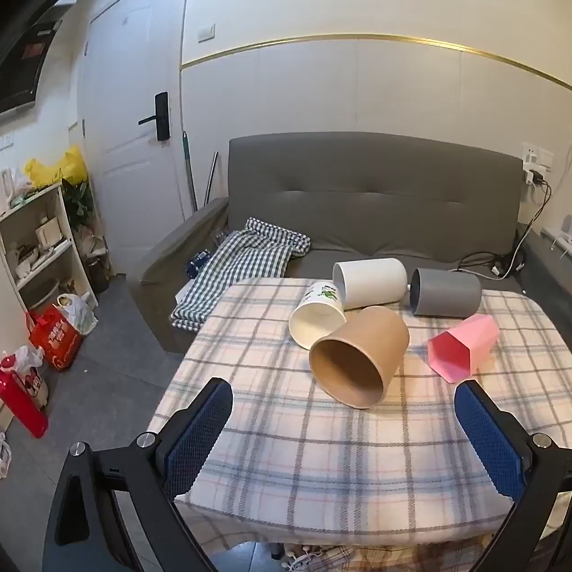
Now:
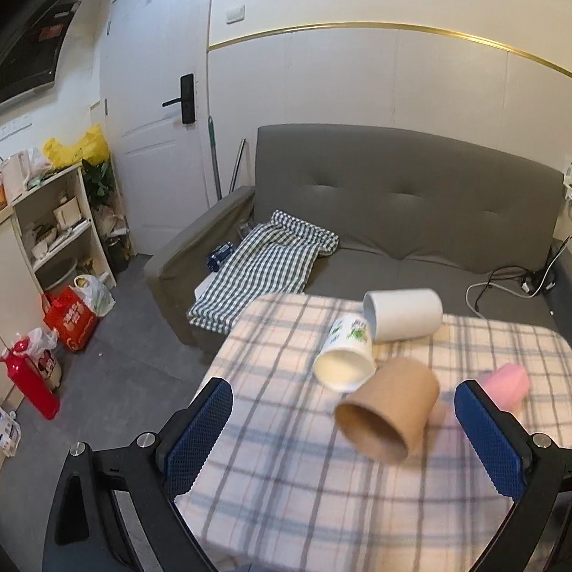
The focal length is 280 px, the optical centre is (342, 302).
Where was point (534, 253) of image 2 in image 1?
[501, 238]
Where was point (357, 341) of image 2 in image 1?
[327, 298]
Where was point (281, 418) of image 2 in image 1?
[261, 378]
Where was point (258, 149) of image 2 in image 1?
[230, 161]
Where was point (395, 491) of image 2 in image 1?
[378, 436]
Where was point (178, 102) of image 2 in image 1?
[154, 120]
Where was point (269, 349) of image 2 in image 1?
[247, 322]
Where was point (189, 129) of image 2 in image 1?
[164, 146]
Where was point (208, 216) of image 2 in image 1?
[185, 226]
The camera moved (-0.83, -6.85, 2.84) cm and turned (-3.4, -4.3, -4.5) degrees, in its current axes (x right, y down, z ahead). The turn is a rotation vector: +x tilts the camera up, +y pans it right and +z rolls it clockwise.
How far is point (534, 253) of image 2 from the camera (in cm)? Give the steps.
Same point in image 1: (501, 238)
Lens distortion: too large to triangulate
Depth by eye ≈ 83.5 cm
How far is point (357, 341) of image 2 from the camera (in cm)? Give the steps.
Same point in image 1: (327, 298)
Lens distortion: small
With the camera's turn undone = (327, 298) rotated by (3.4, 4.3, 4.5) degrees = (349, 281)
Shift in y = 281 - 341 = -60 px
Pixels from centre = 281 - 302 = -21 px
Depth = (focal length * move down - pixels from centre * move ahead) / shift = (280 * (-6.85) - (-21) * 2.84) / (-60) = (-1918 - (-59.64)) / (-60) = -1858.36 / (-60) = 31.0 cm
